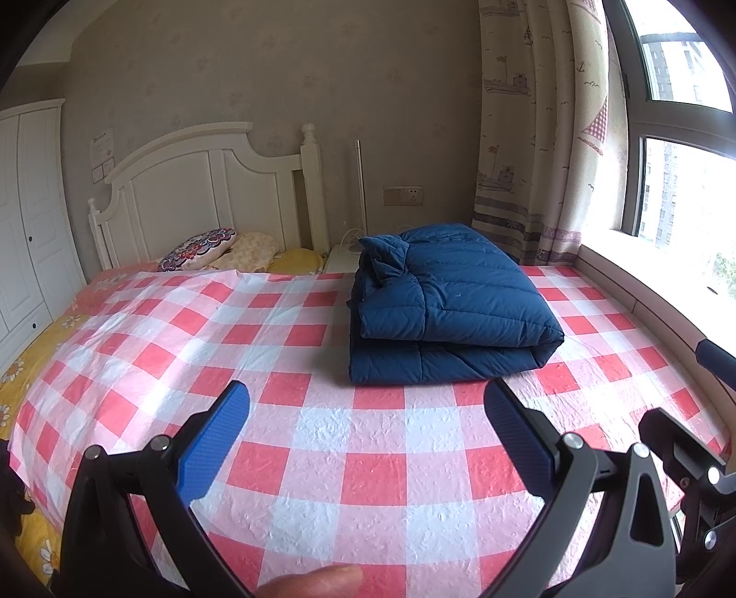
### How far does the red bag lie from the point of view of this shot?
No red bag in view, so I can't say.

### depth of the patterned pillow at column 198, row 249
around 91.8cm

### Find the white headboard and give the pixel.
column 203, row 193

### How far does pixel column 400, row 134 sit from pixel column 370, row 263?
around 91.0cm

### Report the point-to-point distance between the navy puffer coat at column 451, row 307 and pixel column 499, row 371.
around 10.2cm

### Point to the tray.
I can't see the tray here.

